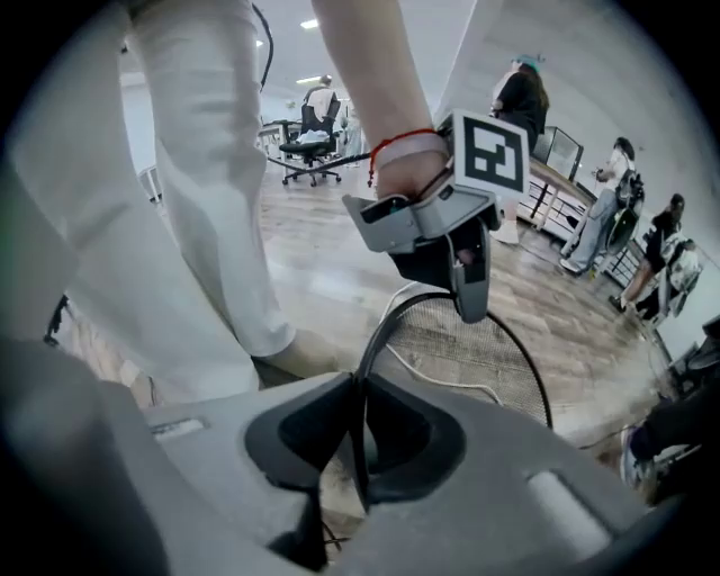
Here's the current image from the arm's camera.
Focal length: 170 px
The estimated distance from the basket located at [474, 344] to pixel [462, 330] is 6 centimeters.
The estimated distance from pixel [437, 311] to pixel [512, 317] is 36 centimeters.
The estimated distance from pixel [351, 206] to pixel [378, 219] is 3 centimeters.
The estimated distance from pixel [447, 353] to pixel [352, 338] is 27 centimeters.
